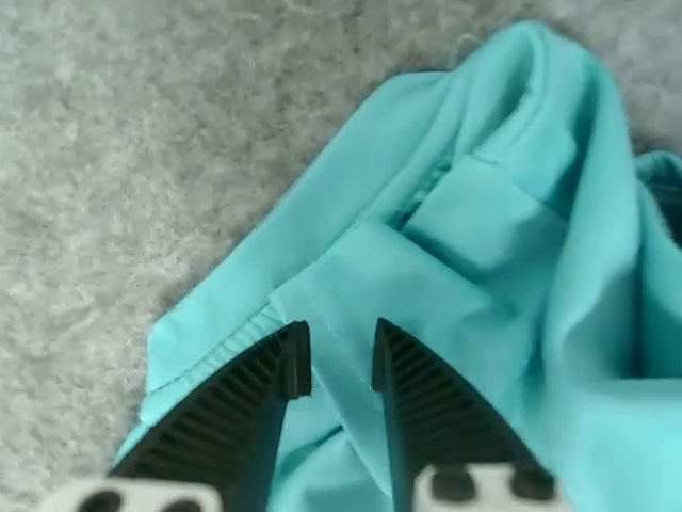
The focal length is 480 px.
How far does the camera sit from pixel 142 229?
14.2 cm

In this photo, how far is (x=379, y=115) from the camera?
0.13m

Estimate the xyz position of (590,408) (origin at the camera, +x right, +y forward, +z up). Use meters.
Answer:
(0.061, 0.117, -0.036)

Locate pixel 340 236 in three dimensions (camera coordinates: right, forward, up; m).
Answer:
(0.000, 0.139, 0.006)

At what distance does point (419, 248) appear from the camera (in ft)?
0.43

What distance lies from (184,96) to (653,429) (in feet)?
0.46

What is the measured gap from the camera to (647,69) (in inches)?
5.14

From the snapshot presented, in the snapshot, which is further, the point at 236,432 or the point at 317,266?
the point at 317,266

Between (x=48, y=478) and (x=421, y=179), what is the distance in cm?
16.8

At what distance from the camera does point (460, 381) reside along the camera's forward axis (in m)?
0.10

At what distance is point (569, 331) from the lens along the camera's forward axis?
123 millimetres

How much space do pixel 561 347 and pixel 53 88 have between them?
150mm

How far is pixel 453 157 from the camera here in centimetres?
12.7

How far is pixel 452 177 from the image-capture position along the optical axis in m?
0.12

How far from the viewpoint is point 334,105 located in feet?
0.43

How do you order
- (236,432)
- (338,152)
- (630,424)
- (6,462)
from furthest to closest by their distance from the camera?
(6,462) → (338,152) → (630,424) → (236,432)

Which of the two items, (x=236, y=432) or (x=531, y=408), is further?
(x=531, y=408)

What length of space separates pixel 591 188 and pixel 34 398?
0.18 metres

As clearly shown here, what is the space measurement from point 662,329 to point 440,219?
0.198 ft

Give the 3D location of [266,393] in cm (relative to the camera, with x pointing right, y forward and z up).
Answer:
(-1.6, 10.3, -2.9)

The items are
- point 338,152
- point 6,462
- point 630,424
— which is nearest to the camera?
point 630,424

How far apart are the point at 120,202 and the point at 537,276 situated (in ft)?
0.39

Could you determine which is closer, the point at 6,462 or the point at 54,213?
the point at 54,213
